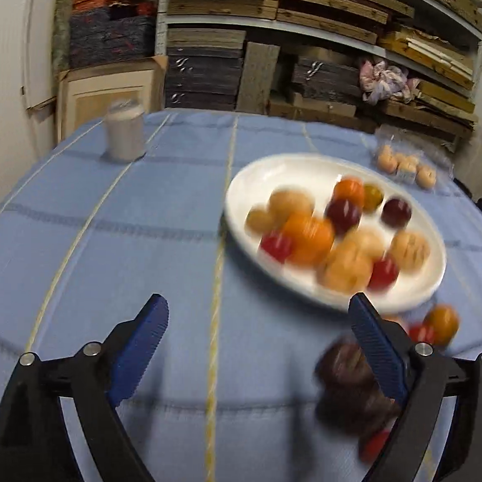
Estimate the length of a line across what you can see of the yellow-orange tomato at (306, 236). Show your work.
Actual span ~ 4.5 cm
Endpoints: (298, 266), (313, 216)
Span in the image = sqrt((313 - 298)**2 + (266 - 216)**2) = 52 px
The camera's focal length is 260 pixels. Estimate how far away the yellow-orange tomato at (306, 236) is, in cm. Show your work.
Distance = focal length * actual span / span in the image = 260 * 4.5 / 52 = 22.5 cm
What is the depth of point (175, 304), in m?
0.194
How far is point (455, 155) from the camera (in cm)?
135.8
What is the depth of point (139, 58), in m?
1.035
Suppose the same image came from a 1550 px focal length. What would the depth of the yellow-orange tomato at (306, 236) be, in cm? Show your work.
Distance = focal length * actual span / span in the image = 1550 * 4.5 / 52 = 134.1 cm
